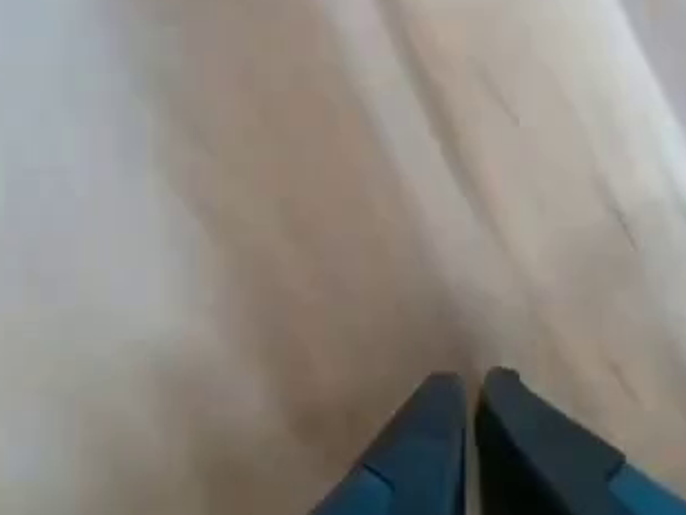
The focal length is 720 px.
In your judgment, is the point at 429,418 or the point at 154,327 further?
the point at 154,327

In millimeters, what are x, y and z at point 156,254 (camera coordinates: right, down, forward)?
(-28, 0, 114)

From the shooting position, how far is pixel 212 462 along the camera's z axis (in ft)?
0.356

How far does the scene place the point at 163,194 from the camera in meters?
0.116

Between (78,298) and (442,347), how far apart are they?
0.056m

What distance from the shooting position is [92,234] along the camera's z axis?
11.3 cm

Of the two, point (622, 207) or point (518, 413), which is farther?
point (622, 207)

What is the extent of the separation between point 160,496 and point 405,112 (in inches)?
2.86

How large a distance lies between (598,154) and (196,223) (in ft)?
0.234

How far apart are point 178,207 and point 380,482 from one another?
63mm

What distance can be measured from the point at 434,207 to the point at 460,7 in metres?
0.038

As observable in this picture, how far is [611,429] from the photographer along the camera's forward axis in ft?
0.383

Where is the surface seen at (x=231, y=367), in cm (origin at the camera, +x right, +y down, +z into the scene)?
(-1.7, 1.7, 11.2)

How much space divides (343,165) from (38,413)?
0.195 feet

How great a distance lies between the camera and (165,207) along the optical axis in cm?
11.6

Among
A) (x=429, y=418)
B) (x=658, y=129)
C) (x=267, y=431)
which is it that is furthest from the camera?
(x=658, y=129)

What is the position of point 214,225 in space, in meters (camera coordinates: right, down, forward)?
(-0.020, -0.005, 0.116)

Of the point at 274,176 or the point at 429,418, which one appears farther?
the point at 274,176

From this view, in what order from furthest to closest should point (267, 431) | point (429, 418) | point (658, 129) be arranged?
point (658, 129)
point (267, 431)
point (429, 418)

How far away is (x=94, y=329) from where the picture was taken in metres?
0.110

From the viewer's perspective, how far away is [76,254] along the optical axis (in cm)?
11.2

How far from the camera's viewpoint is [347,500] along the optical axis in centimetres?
6.5

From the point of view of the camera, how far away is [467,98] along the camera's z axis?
0.416 feet
